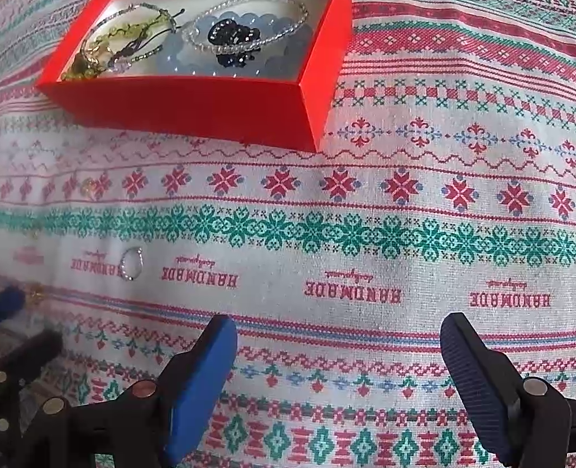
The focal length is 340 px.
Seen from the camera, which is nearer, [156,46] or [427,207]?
[427,207]

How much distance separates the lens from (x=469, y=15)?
17.0 cm

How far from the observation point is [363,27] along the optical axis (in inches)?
7.26

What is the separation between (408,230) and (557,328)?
8.7 cm

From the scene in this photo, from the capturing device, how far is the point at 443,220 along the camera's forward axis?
0.144 m

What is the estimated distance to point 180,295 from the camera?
0.158 m

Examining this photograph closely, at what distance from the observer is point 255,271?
15.5 centimetres

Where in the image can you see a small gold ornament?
(34, 291)

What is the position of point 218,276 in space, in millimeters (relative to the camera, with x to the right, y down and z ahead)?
(-33, 20, 157)

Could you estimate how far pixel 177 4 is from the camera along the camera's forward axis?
174 millimetres

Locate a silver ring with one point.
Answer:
(129, 264)

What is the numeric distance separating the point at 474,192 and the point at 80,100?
0.225 m

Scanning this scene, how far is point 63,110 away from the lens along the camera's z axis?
22.3 cm

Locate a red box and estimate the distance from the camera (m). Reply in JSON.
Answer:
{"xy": [182, 110], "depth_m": 0.160}

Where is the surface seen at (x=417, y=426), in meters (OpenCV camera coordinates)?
(0.052, 0.082, 0.122)

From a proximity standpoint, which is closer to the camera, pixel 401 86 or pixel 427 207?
pixel 427 207

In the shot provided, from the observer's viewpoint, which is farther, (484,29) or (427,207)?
(484,29)

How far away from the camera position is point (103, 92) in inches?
6.15

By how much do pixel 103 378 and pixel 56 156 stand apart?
6.37 inches
